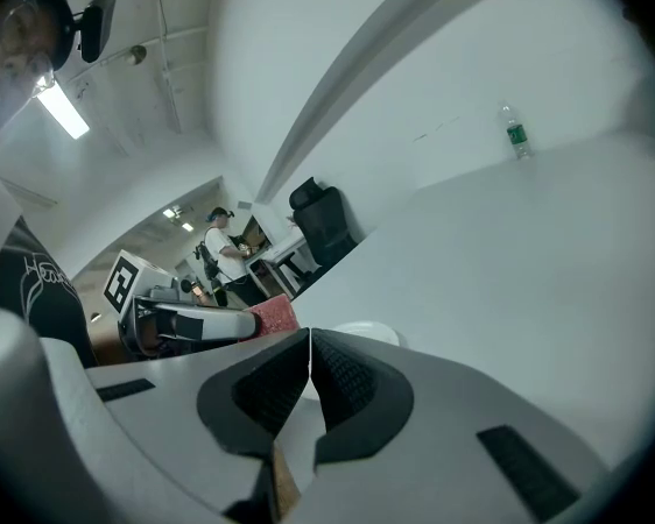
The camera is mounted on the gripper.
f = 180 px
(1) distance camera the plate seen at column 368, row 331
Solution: Roughly 25.2 centimetres from the viewpoint.
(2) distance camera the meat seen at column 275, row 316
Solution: Roughly 15.4 centimetres from the viewpoint.
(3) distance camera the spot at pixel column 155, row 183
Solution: Roughly 165.6 centimetres from the viewpoint.
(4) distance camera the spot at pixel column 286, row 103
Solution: Roughly 83.5 centimetres from the viewpoint.
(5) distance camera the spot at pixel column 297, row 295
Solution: Roughly 136.4 centimetres from the viewpoint.
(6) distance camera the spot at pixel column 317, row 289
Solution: Roughly 49.8 centimetres from the viewpoint.
